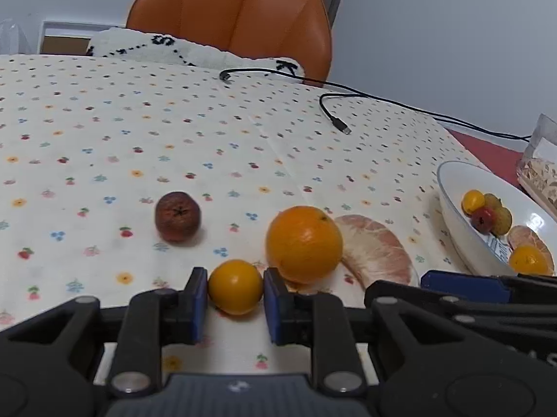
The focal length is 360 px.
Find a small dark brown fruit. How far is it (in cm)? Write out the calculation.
Pixel: (177, 213)
Edges: (177, 191), (177, 242)
Span in pixels = 242 - 191 = 51 px
True span ≈ 2.7 cm
Distance from the camera = focal length × true span / span in pixels = 360 × 2.7 / 51 = 19.1 cm
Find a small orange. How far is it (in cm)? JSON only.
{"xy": [473, 200], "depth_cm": 29.5}
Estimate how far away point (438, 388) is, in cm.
4.9
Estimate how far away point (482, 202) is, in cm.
29.2
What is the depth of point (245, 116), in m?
0.359
